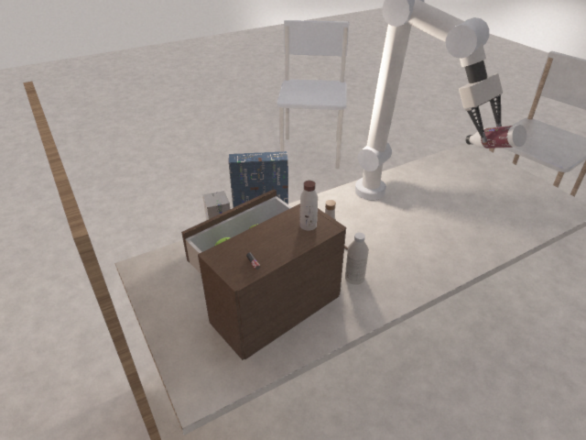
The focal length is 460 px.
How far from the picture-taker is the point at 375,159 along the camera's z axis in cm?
161.4

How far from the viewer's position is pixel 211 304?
118.3cm

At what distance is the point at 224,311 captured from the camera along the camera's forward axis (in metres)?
1.12

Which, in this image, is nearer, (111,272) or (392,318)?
(392,318)

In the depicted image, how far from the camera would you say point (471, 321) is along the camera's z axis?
210.8cm

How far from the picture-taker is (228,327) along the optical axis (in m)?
1.15

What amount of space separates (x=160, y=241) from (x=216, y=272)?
1.58m

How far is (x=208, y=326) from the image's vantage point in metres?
1.26

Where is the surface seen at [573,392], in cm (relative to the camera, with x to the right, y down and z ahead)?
(111.7, 68.7, 182.6)

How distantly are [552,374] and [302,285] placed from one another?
4.416ft

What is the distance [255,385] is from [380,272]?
1.740ft

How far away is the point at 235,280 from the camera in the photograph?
1.04 meters

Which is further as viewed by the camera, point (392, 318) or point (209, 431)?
point (209, 431)

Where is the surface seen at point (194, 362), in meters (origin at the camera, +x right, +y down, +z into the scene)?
(-0.250, 0.362, 1.168)

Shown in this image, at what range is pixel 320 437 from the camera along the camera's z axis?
1683 millimetres

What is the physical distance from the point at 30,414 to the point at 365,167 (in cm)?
157.3

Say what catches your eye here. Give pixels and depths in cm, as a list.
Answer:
- bottle (356, 259): 132.1 cm

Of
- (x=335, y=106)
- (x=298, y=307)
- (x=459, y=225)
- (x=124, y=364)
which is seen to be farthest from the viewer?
(x=335, y=106)
